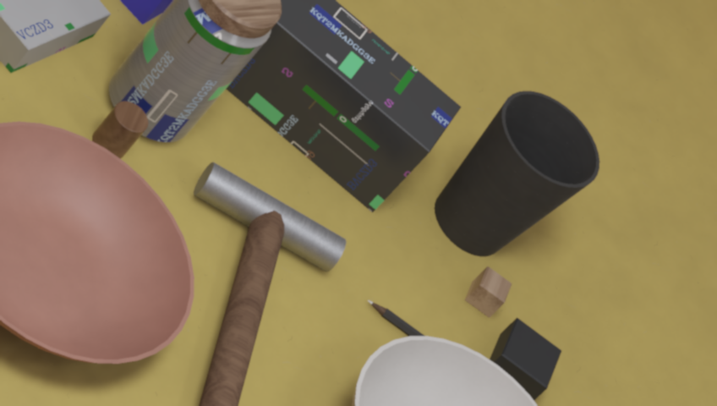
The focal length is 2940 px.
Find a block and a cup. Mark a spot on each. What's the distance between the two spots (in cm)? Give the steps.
Block: at (488, 292), depth ~ 212.8 cm
Cup: at (517, 173), depth ~ 210.3 cm
Offset in the image plane ~ 8.8 cm
Depth offset = 212.8 - 210.3 = 2.5 cm
Straight-line distance = sqrt(offset in the image plane**2 + depth offset**2) = sqrt(8.8**2 + 2.5**2) = 9.1 cm
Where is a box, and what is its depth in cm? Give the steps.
Position in the image: (344, 98)
Edges: (295, 147), (384, 41)
Size in the image = sqrt((384 - 295)**2 + (147 - 41)**2) = 138 px
Real size ~ 10.1 cm
Distance = focal length * real size / size in the image = 2940 * 10.1 / 138 = 215.2 cm
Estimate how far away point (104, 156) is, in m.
1.970
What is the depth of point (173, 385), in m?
1.930
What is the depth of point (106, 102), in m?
2.055
